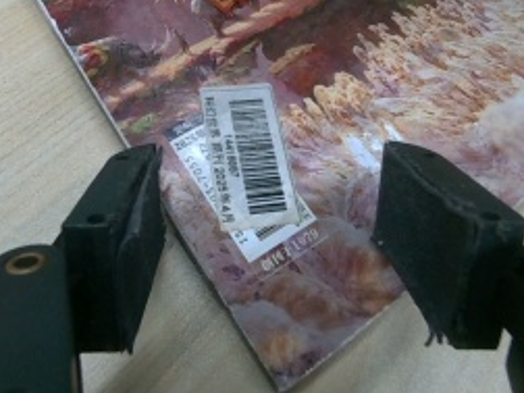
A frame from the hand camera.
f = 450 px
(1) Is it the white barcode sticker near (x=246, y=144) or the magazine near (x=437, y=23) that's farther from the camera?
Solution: The magazine.
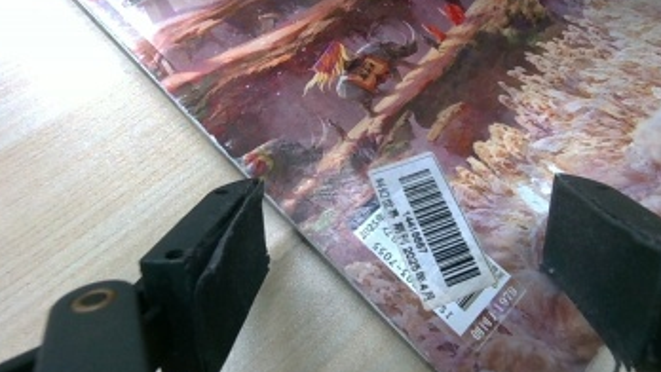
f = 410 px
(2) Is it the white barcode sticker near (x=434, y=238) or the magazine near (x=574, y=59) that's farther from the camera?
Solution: The magazine.
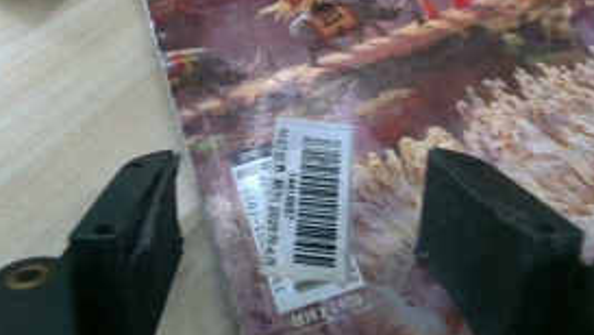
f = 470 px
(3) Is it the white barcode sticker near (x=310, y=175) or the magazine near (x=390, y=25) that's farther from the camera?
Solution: The magazine.
